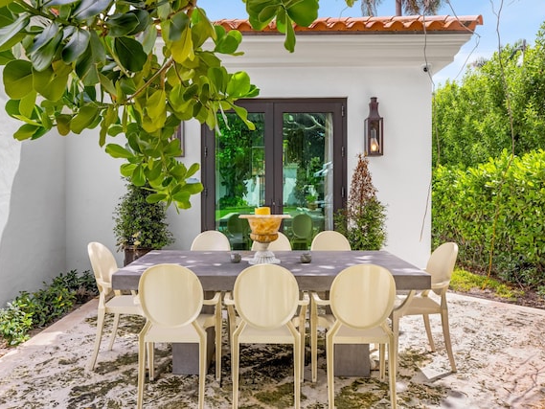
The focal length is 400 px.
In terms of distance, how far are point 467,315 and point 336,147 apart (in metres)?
2.61

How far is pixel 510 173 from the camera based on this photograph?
5576 mm

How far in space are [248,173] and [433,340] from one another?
305 centimetres

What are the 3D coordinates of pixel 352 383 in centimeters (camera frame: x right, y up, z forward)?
(59, -132, 297)

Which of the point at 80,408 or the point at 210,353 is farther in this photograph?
the point at 210,353

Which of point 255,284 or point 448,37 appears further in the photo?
point 448,37

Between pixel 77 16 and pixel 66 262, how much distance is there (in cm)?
609

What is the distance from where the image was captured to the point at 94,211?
18.7ft

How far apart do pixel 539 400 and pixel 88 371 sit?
327 centimetres

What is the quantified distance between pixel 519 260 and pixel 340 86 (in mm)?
3385

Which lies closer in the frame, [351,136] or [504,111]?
[351,136]

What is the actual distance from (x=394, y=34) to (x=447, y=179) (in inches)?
128

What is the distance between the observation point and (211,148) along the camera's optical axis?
551 centimetres

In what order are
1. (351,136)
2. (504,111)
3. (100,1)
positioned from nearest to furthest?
(100,1)
(351,136)
(504,111)

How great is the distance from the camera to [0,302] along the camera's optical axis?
4.09 m

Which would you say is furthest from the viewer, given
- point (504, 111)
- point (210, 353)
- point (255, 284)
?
point (504, 111)

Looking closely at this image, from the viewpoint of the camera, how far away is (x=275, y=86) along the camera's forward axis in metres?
5.44

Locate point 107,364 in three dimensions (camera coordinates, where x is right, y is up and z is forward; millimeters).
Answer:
(-1341, -1302, 3248)

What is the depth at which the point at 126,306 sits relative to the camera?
127 inches

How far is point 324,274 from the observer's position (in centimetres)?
287

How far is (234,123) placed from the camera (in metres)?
5.47

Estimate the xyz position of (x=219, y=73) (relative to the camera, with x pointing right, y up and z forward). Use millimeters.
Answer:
(-86, 213, 650)

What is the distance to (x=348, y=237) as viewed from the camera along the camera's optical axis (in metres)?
5.19
